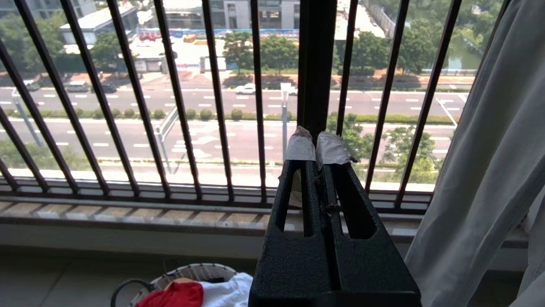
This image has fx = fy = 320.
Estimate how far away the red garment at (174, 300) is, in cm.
83.7
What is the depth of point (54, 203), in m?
1.26
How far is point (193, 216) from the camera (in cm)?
120.7
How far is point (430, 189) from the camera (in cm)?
118.2
